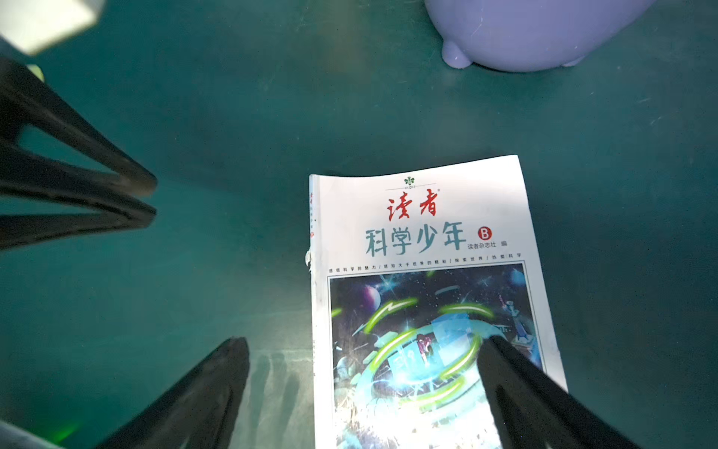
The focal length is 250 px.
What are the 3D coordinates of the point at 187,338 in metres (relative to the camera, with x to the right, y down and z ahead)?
(-0.150, 0.101, 0.219)

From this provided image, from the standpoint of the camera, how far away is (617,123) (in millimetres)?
251

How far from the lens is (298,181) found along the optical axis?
0.25m

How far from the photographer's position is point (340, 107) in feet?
0.88

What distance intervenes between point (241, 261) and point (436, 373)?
0.625ft

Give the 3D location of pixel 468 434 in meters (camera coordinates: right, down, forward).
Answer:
(0.084, 0.156, 0.191)

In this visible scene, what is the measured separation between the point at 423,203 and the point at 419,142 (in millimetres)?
61

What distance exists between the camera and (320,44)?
0.950 ft

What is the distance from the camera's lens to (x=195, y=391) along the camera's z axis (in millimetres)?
75

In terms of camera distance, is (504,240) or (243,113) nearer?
(504,240)

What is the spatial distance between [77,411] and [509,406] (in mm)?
326

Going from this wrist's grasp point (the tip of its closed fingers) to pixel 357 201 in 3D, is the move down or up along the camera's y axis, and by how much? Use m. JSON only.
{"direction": "up", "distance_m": 0.063}

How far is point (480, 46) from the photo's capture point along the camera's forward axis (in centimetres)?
23.5

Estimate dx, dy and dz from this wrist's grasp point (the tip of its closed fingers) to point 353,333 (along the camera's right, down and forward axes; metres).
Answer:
(-0.005, 0.042, 0.116)

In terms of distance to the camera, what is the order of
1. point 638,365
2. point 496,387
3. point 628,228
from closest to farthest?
point 496,387 < point 638,365 < point 628,228

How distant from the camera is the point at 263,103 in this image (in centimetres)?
27.3

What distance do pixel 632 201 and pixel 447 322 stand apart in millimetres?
203

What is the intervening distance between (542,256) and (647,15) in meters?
0.30

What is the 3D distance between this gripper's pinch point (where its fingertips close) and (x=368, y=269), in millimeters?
128

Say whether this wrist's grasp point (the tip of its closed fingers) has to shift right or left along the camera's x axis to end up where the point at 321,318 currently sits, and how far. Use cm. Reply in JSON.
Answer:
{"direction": "left", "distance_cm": 3.2}

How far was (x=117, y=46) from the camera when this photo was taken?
0.30 m

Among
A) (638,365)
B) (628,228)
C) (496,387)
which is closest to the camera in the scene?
(496,387)

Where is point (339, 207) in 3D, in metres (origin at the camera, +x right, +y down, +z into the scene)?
(-0.017, -0.006, 0.236)

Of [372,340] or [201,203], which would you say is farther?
[201,203]

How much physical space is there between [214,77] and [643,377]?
0.48 meters

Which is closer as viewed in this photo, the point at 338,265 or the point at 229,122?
the point at 338,265

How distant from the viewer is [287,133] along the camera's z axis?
262 millimetres
